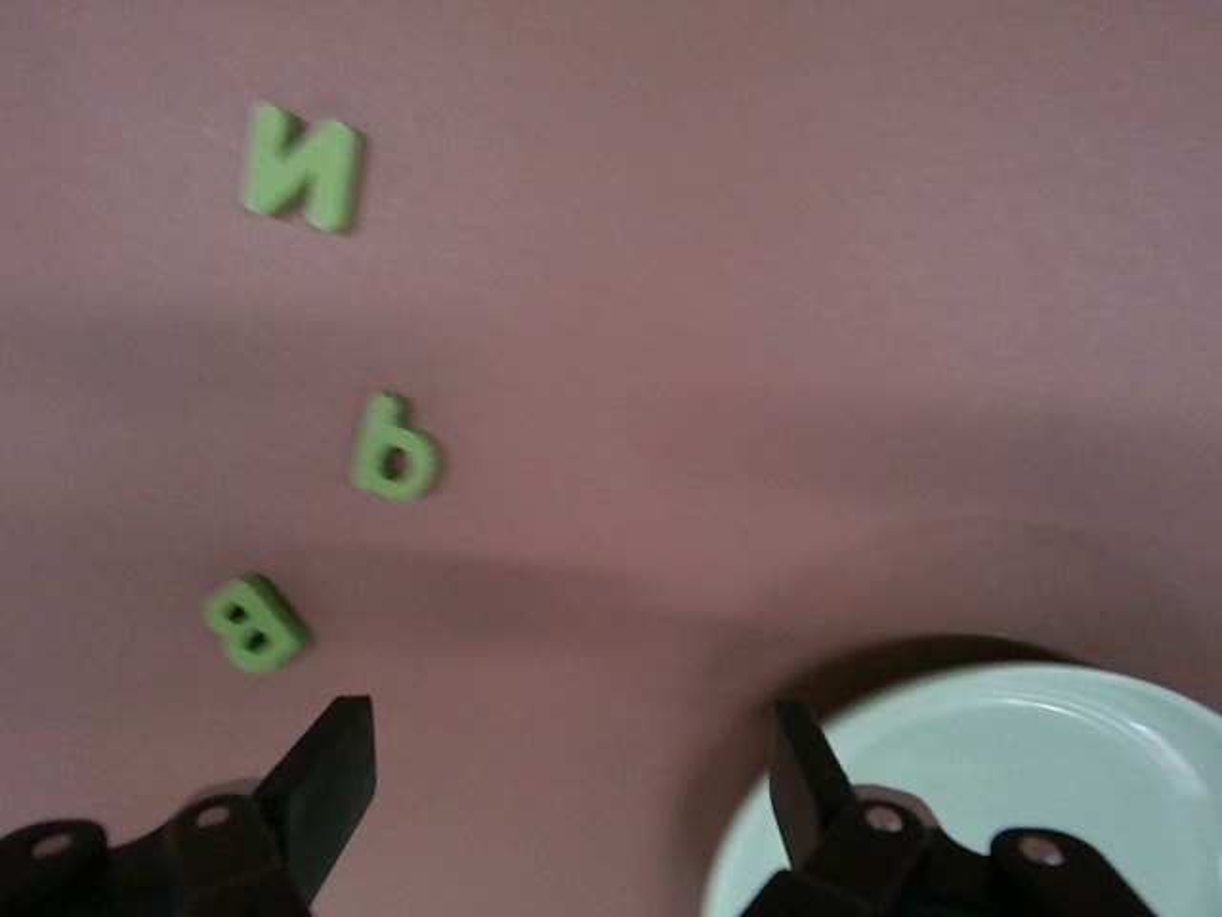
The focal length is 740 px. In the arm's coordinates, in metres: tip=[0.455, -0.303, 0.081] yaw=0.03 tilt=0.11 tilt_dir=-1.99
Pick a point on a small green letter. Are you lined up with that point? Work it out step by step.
Small green letter: at (291, 167)
Spot straight below the gripper: (599, 600)
Error right in the image ≈ -0.089 m
Error up in the image ≈ 0.141 m
Image right, in the arm's axes = (cos(yaw), sin(yaw)) = (cos(0.03), sin(0.03)) = (1.000, 0.030)
Image up, in the arm's axes = (-sin(yaw), cos(yaw)) = (-0.030, 1.000)
Move = error right * image right + error up * image up = -0.089 * (1.000, 0.030) + 0.141 * (-0.030, 1.000) = (-0.093, 0.138) m
Goal = tip + move = (0.455, -0.303) + (-0.093, 0.138) = (0.362, -0.165) m
Length of the move = sqrt((-0.093)^2 + 0.138^2) = 0.166 m
Lined up (within 0.02 m)? 0.166 >= 0.02, so no
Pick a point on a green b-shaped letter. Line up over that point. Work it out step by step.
Green b-shaped letter: at (249, 612)
Spot straight below the gripper: (599, 600)
Error right in the image ≈ -0.120 m
Error up in the image ≈ -0.001 m
Image right, in the arm's axes = (cos(yaw), sin(yaw)) = (cos(0.03), sin(0.03)) = (1.000, 0.030)
Image up, in the arm's axes = (-sin(yaw), cos(yaw)) = (-0.030, 1.000)
Move = error right * image right + error up * image up = -0.120 * (1.000, 0.030) + (-0.001) * (-0.030, 1.000) = (-0.120, -0.005) m
Goal = tip + move = (0.455, -0.303) + (-0.120, -0.005) = (0.335, -0.308) m
Length of the move = sqrt((-0.120)^2 + (-0.005)^2) = 0.120 m
Lined up to begin with (within 0.02 m)? 0.120 >= 0.02, so no
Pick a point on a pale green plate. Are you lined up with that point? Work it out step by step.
Pale green plate: at (1096, 755)
Spot straight below the gripper: (599, 600)
Error right in the image ≈ 0.167 m
Error up in the image ≈ -0.053 m
Image right, in the arm's axes = (cos(yaw), sin(yaw)) = (cos(0.03), sin(0.03)) = (1.000, 0.030)
Image up, in the arm's axes = (-sin(yaw), cos(yaw)) = (-0.030, 1.000)
Move = error right * image right + error up * image up = 0.167 * (1.000, 0.030) + (-0.053) * (-0.030, 1.000) = (0.169, -0.048) m
Goal = tip + move = (0.455, -0.303) + (0.169, -0.048) = (0.624, -0.351) m
Length of the move = sqrt(0.169^2 + (-0.048)^2) = 0.176 m
Lined up (within 0.02 m)? 0.176 >= 0.02, so no
